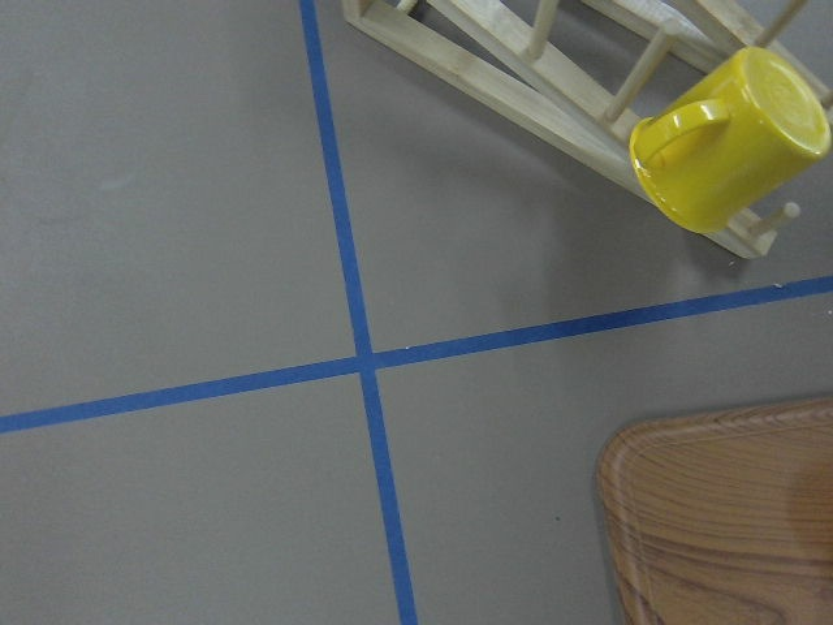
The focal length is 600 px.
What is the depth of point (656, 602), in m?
0.340
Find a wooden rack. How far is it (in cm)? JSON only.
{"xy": [521, 91], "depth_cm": 39.2}
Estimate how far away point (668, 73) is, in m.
0.406
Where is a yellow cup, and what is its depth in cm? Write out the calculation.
Position in the image: (729, 138)
Edges: (691, 89), (767, 195)
Apparent size = √((767 − 691)² + (195 − 89)²) = 130 px
Actual size ≈ 6.8 cm
Distance = focal length × actual size / apparent size = 600 × 6.8 / 130 = 31.4 cm
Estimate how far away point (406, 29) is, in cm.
40.4
